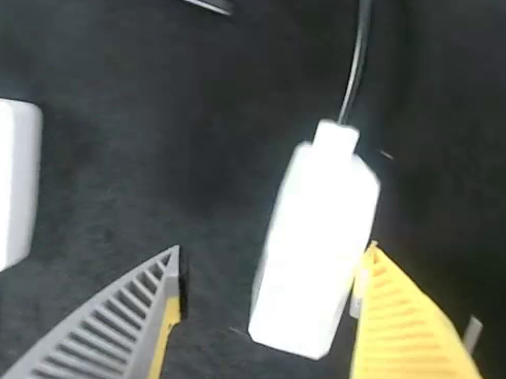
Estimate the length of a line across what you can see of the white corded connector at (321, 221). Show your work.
Real size ≈ 6.0 cm
Opposite edges: (285, 352), (348, 126)
Size in the image = √((348 - 285)² + (352 - 126)²) = 235 px
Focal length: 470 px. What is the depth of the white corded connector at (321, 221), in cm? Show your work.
Depth = focal length × real size / size in the image = 470 × 6.0 / 235 = 12.0 cm
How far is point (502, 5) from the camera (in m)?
0.128
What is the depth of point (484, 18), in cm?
12.9
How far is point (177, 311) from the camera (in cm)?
11.4
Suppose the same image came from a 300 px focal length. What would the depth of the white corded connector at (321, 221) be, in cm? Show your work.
Depth = focal length × real size / size in the image = 300 × 6.0 / 235 = 7.7 cm
